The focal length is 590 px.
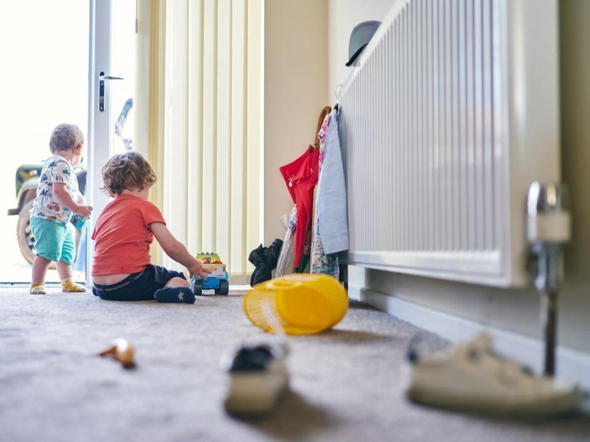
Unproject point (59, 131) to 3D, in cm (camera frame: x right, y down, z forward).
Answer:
(-122, -47, 304)

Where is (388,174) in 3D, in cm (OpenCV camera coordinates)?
(26, -13, 166)

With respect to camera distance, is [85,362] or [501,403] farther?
[85,362]

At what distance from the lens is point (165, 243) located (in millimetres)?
2461

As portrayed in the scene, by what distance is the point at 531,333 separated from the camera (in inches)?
42.3

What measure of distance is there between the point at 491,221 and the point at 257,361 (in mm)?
478

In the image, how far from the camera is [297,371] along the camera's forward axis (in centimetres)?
101

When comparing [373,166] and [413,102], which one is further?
[373,166]

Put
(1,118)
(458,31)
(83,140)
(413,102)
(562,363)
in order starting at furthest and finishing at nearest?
1. (1,118)
2. (83,140)
3. (413,102)
4. (458,31)
5. (562,363)

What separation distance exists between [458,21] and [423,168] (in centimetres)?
34

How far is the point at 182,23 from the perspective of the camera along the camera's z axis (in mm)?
3271

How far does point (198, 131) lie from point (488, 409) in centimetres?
272

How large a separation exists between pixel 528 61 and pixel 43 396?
907 millimetres

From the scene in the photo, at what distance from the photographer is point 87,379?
96 centimetres

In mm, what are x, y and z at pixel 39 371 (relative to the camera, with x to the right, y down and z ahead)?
(-443, 261, 1019)

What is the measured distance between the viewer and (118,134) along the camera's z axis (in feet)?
11.2

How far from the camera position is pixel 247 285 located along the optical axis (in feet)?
10.8

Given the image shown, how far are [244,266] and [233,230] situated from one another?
21cm

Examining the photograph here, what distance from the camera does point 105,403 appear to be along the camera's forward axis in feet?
2.70

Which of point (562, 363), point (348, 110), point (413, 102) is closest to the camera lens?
point (562, 363)

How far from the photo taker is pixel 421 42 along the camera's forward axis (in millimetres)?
1384

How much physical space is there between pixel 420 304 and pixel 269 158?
5.74 ft

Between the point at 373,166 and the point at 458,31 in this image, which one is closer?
the point at 458,31
